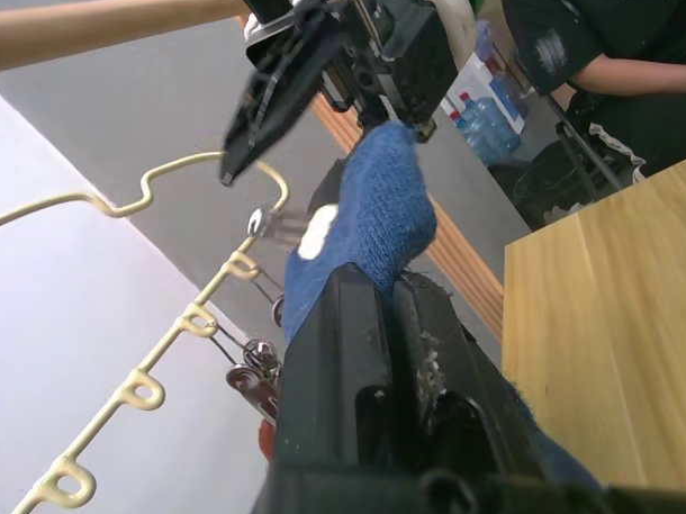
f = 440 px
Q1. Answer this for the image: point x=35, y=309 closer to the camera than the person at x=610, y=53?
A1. Yes.

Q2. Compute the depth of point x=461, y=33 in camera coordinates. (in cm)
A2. About 17.1 cm.

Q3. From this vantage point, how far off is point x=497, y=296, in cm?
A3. About 49.2 cm.

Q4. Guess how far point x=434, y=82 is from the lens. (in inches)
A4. About 6.7 in.

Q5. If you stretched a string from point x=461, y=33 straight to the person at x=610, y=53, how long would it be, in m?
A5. About 0.916 m.

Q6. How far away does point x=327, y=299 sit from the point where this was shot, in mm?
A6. About 78 mm.

